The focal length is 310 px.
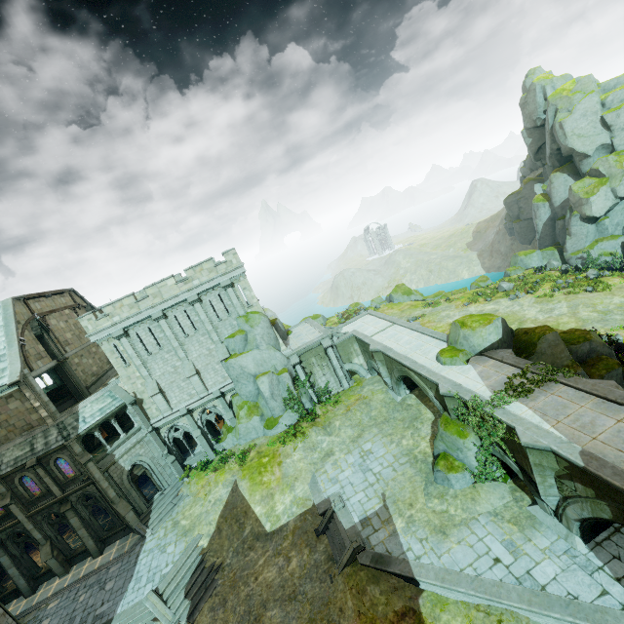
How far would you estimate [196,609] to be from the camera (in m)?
18.1

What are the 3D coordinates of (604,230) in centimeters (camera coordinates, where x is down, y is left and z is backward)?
(-893, -3213, -3422)

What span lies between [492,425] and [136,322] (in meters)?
26.6

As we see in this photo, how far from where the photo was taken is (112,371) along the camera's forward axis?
33688 mm

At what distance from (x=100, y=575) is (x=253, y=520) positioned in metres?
12.1

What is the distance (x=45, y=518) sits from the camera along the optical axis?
23.3 meters

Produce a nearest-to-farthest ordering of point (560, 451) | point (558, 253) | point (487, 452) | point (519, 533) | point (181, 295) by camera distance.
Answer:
1. point (560, 451)
2. point (519, 533)
3. point (487, 452)
4. point (181, 295)
5. point (558, 253)

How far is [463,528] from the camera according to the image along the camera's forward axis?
15.3 metres

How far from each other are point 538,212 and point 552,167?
6226 millimetres

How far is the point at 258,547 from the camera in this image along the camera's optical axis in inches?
798

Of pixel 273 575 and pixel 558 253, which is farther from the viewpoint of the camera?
pixel 558 253

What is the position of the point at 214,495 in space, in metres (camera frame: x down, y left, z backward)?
(14.48, 7.72, -24.58)

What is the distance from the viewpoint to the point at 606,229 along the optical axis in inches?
1341

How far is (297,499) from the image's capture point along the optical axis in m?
21.5

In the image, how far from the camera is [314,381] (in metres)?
30.8

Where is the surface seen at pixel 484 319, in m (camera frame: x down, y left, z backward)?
(0.46, -10.77, -19.53)

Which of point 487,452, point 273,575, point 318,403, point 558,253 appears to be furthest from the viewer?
point 558,253

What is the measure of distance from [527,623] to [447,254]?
73896mm

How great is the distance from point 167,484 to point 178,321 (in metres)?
14.6

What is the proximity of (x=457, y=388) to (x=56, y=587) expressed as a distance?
31660 mm

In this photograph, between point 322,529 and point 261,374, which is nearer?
point 322,529

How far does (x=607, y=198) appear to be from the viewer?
1281 inches

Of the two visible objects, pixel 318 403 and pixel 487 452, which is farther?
pixel 318 403
